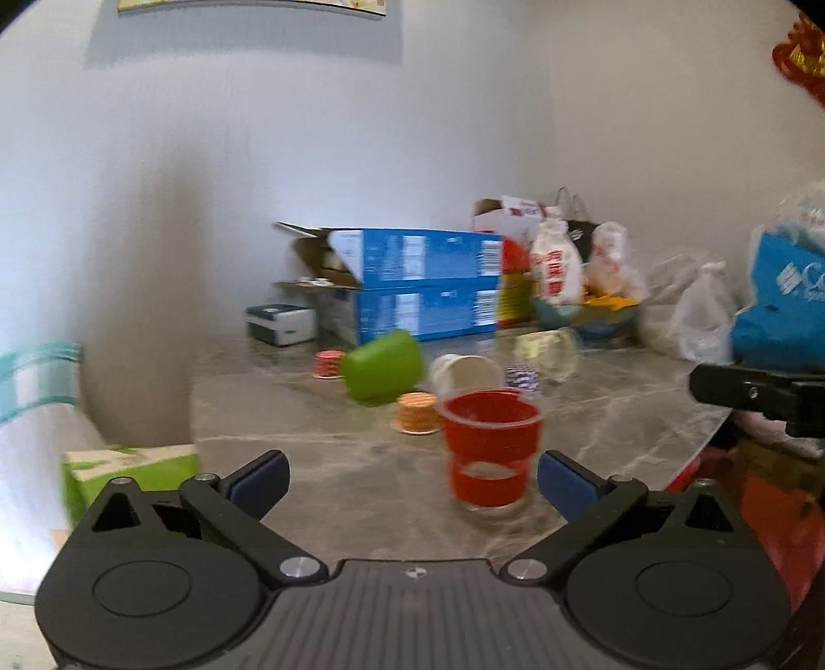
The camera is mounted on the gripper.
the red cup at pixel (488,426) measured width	0.056 meters
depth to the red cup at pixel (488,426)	0.227 meters
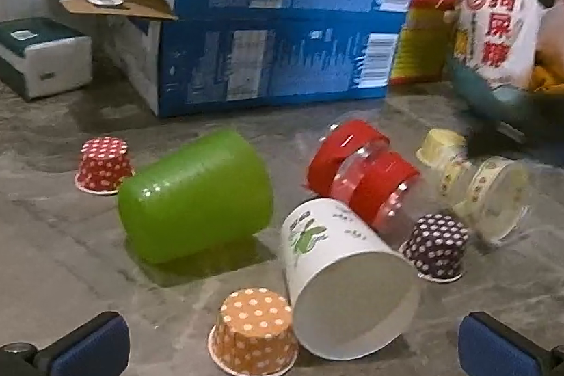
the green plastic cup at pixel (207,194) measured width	0.062 meters
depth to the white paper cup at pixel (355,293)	0.252 meters
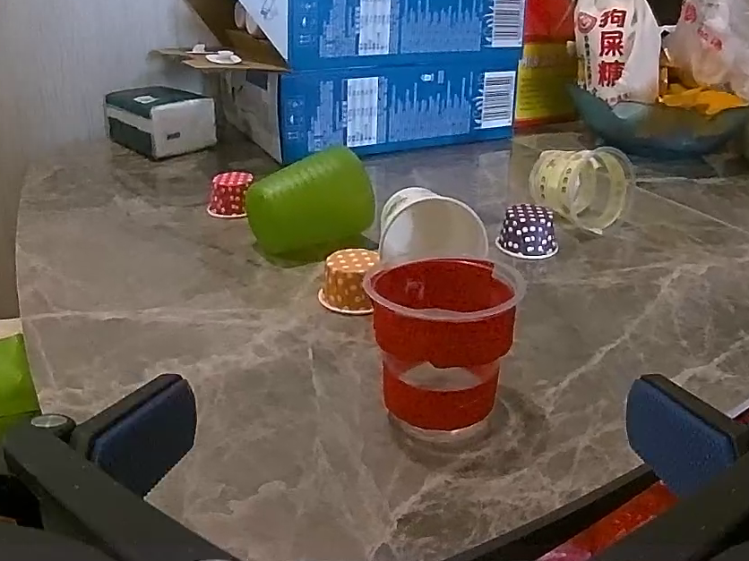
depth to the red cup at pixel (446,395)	0.299 meters
